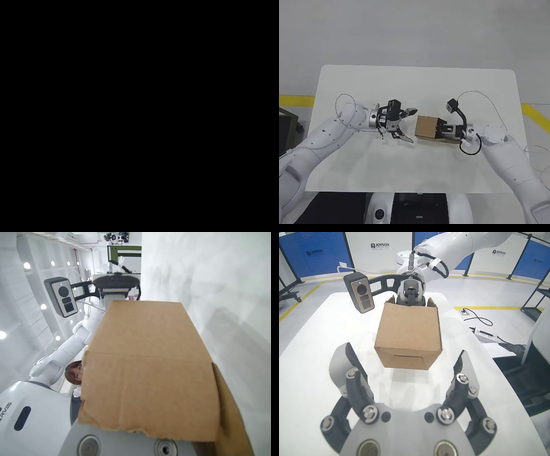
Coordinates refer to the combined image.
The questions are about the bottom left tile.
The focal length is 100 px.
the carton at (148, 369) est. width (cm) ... 8
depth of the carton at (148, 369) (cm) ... 5
